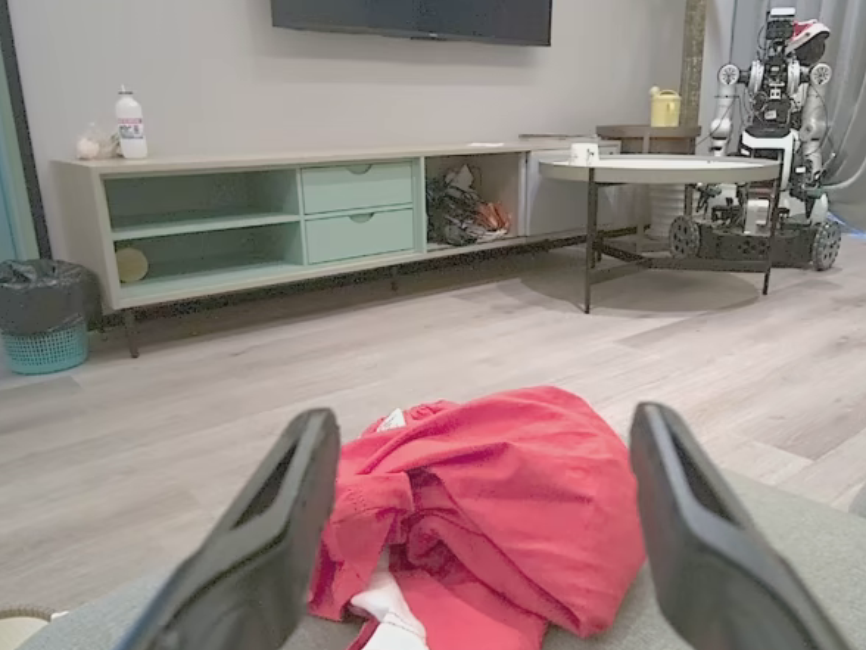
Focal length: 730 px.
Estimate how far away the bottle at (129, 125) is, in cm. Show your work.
Physical size ~ 19.2 cm
Edge pixels: (125, 87), (134, 158)
Size in pixels = sqrt((134 - 125)**2 + (158 - 87)**2) = 72 px
Depth = focal length * physical size / size in pixels = 730 * 19.2 / 72 = 194.7 cm
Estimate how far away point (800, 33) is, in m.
3.327
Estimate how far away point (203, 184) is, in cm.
226.9
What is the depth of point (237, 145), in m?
2.362
